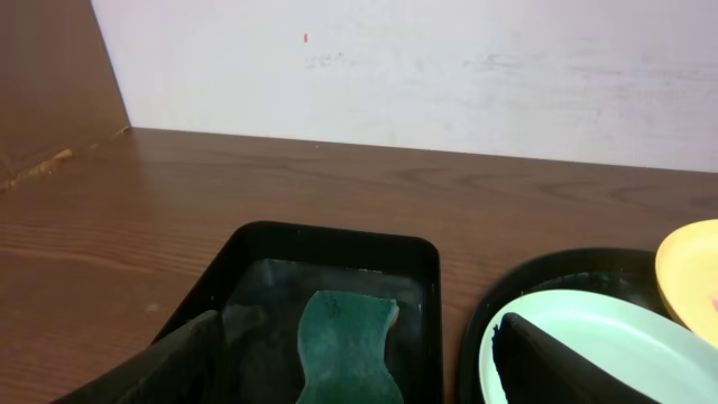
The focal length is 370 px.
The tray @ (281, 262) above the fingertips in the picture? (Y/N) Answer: Y.
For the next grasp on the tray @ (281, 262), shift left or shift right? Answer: Going by the photo, left.
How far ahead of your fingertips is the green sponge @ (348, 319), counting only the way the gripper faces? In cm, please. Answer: 13.2 centimetres along the approach axis.
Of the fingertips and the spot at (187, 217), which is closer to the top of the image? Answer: The spot at (187, 217) is closer to the top edge than the fingertips.
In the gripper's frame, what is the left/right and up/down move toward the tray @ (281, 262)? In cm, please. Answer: To line the gripper up with the tray @ (281, 262) in its own frame, it should move 8.1 centimetres to the left and 14.0 centimetres down.
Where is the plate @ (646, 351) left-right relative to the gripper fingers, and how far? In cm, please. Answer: 21.8 centimetres to the right, approximately.
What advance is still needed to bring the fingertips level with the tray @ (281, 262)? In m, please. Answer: About 0.230 metres along the axis.
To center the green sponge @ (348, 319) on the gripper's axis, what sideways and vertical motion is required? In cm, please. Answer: Shift 1.0 centimetres to the left and 12.2 centimetres down.
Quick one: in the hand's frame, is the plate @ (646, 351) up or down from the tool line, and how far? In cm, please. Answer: The TCP, moving up or down in the gripper frame to center on the plate @ (646, 351), needs to go 15.1 centimetres down.
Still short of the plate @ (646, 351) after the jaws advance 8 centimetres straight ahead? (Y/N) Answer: Y.
